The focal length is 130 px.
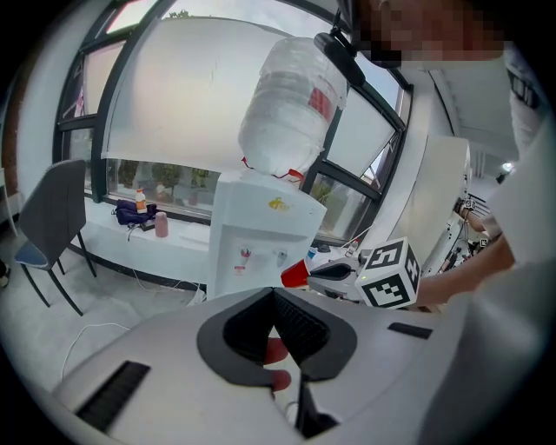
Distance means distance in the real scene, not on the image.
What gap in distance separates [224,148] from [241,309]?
0.927 m

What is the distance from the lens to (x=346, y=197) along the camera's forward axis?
4.096ft

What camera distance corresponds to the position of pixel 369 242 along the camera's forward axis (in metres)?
1.212

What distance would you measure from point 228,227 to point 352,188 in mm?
1164

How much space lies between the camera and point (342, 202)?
127.3 cm

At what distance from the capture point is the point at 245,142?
301 millimetres

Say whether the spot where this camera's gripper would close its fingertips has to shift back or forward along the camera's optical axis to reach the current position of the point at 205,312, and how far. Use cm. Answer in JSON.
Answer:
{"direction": "back", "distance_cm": 4.7}

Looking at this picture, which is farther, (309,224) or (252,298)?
(309,224)

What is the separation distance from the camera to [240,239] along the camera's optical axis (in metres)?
0.347

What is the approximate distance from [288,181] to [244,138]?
0.551 feet

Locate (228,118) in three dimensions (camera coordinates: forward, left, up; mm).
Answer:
(674, 303, 656)

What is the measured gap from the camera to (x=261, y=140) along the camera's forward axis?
28.4 cm

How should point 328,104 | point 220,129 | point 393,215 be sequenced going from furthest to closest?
point 393,215 > point 220,129 > point 328,104

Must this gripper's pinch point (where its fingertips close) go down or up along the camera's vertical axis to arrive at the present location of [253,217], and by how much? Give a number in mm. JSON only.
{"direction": "up", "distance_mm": 63}

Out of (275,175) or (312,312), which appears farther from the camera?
(275,175)

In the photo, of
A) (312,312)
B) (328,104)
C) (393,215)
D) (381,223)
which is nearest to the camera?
(312,312)

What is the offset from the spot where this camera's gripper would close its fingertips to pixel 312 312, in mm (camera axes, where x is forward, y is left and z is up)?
(-43, -13, 0)

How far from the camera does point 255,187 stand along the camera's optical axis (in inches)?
10.48

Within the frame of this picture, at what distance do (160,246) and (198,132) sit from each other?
0.730 metres

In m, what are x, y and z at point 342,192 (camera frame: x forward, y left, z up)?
(1.208, -0.655, 0.295)

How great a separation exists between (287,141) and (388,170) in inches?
55.51

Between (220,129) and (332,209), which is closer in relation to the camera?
(220,129)

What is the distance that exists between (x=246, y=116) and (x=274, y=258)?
421mm

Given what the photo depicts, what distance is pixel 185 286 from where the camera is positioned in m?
0.726

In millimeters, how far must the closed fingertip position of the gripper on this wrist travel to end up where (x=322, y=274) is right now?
179

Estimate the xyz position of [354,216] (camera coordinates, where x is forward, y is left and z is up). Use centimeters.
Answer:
(137.7, -88.5, 6.0)

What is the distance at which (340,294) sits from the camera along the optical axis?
19.2 centimetres
